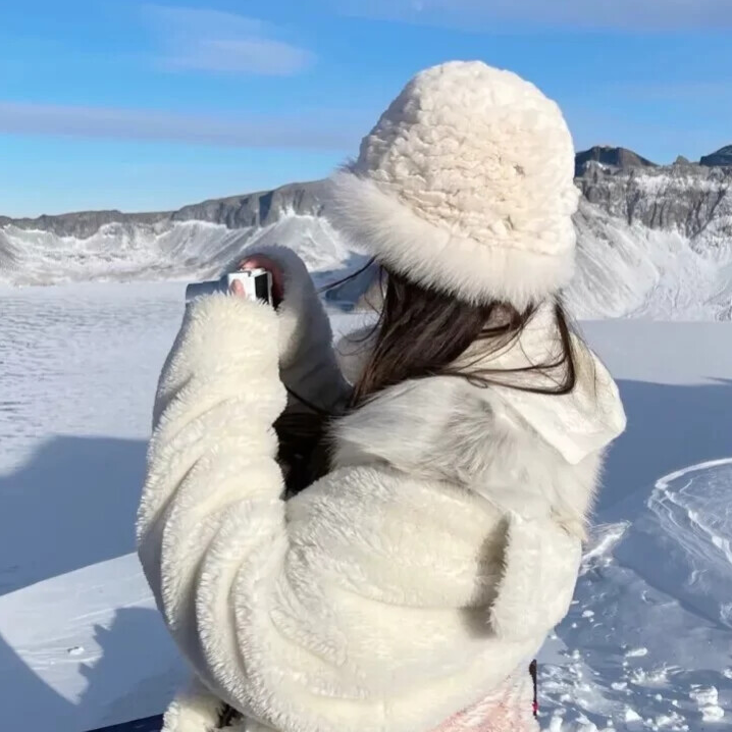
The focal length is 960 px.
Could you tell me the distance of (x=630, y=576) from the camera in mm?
4374

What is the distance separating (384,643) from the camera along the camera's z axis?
1144mm

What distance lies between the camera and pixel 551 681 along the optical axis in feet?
11.1

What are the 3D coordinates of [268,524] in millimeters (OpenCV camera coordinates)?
(-117, 191, 1163)

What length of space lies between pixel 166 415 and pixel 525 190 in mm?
537

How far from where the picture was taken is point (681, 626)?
150 inches

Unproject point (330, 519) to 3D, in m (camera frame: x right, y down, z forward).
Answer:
(-0.04, 0.18, 1.15)

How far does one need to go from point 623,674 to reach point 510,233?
2.65 m

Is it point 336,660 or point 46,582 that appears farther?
point 46,582

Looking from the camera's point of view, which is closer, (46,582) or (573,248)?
(573,248)

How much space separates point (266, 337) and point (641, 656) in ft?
9.24

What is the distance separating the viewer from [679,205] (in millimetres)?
21876

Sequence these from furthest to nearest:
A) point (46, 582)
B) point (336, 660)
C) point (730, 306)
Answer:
point (730, 306) → point (46, 582) → point (336, 660)

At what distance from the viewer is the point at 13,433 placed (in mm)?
9707

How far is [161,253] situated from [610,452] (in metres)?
15.5

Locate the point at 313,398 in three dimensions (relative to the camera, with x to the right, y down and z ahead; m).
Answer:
(-0.09, 0.05, 1.56)

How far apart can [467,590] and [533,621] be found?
9cm

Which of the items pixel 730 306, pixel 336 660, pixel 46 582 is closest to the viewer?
pixel 336 660

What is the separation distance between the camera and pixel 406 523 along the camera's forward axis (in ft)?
3.74

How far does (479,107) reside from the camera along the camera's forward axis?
120 cm

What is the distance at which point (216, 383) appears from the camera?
1.23 m

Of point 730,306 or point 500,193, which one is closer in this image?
point 500,193

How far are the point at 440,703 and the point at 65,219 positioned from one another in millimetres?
22230
